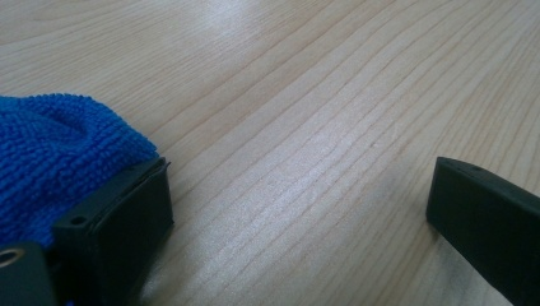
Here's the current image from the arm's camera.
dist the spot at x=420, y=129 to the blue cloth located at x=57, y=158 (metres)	0.13
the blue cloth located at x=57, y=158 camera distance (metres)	0.07
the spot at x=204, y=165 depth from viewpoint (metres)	0.11
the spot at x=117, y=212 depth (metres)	0.06
